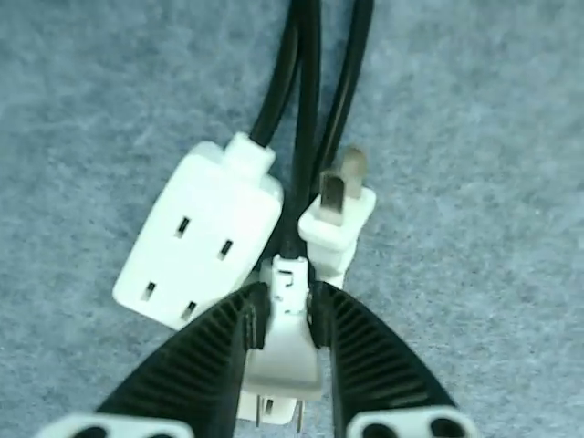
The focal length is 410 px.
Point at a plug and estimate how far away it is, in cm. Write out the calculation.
Pixel: (207, 228)
Endpoints: (154, 205), (258, 257)
Size in the image = sqrt((258 - 154)^2 + (257 - 205)^2) = 116 px
Physical size ≈ 3.0 cm
Depth = focal length * physical size / size in the image = 410 * 3.0 / 116 = 10.6 cm
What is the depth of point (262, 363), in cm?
12.0
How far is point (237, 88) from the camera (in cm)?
10.6
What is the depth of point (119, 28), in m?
0.101
